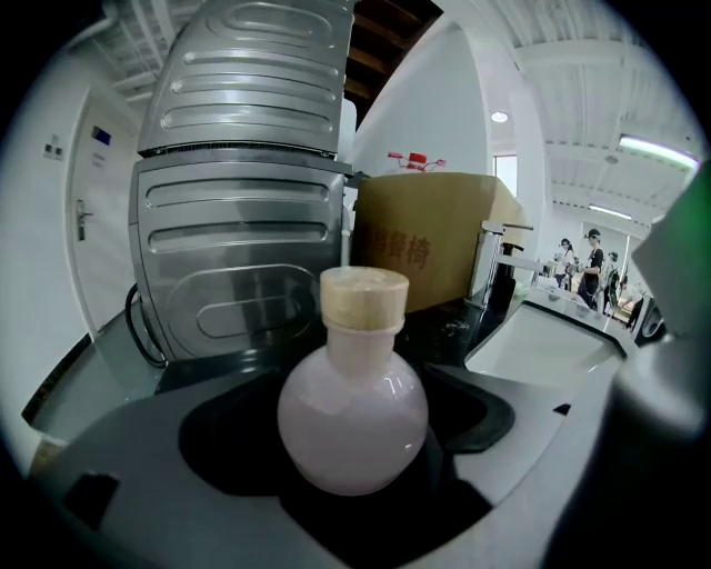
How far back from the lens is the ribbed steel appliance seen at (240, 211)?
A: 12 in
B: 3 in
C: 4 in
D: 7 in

A

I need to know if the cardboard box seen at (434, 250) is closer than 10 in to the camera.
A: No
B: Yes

A

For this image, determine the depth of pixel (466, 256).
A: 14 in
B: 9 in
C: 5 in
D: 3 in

A

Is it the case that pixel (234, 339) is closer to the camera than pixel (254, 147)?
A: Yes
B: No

B

